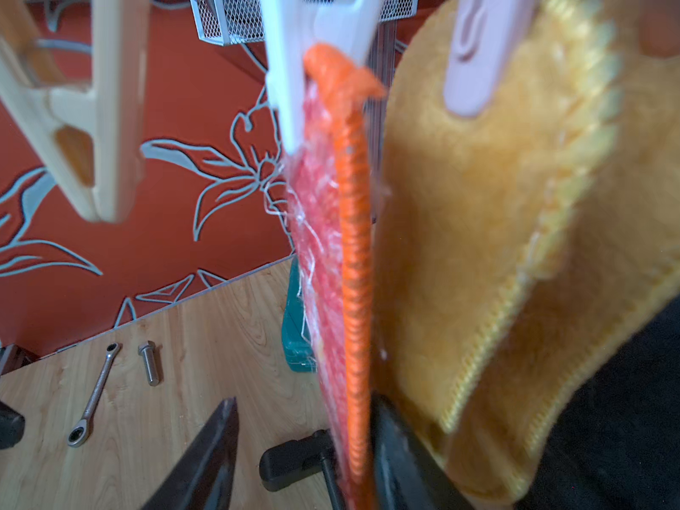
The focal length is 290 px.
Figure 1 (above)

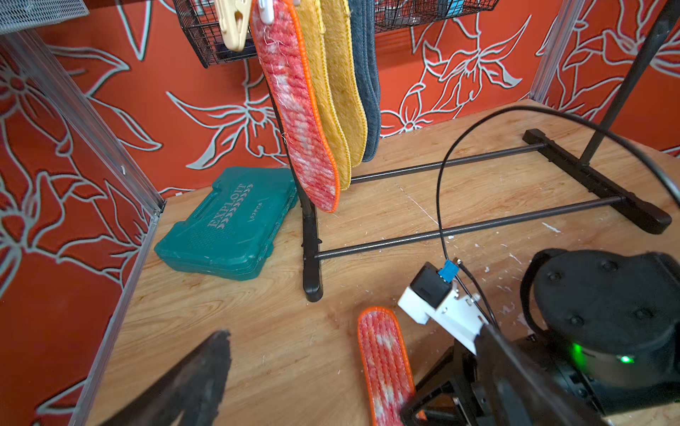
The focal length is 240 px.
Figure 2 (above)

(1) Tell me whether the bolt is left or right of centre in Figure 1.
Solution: Left.
